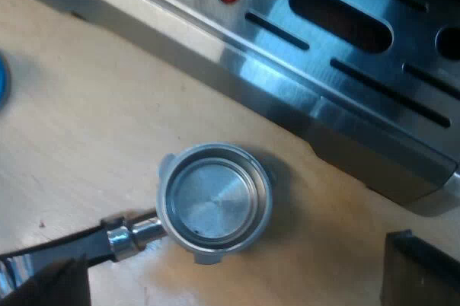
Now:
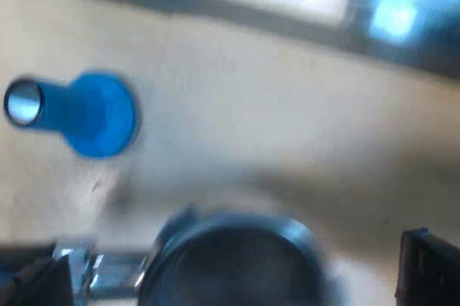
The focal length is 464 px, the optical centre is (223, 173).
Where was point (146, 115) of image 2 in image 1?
[16, 93]
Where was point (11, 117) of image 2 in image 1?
out of view
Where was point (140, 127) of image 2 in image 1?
[7, 103]
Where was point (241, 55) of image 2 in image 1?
[124, 63]
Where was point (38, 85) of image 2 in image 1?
out of view
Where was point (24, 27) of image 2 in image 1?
out of view
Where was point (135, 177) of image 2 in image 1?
out of view
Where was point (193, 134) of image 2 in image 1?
[62, 122]
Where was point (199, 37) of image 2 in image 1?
[88, 37]
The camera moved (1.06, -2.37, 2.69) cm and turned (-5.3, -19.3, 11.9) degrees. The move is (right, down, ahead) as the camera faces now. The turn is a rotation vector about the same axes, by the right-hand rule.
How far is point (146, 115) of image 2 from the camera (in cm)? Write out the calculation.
Match in image 1: (16, 93)
Lens distortion: small
With the camera's turn undone = (16, 93) rotated by (5.3, 19.3, -11.9) degrees = (167, 83)
Shift in y = 83 - 115 = -32 px
Pixels from centre = 83 - 173 = -90 px
Depth = (focal length × move down - pixels from centre × move ahead) / shift = (464 × (-2.37) - (-90) × 2.69) / (-32) = (-1099.68 - (-242.1)) / (-32) = -857.58 / (-32) = 26.8 cm
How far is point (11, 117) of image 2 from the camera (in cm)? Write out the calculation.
Match in image 1: out of view, so can't triangulate
Depth by eye ≈ 22.1 cm
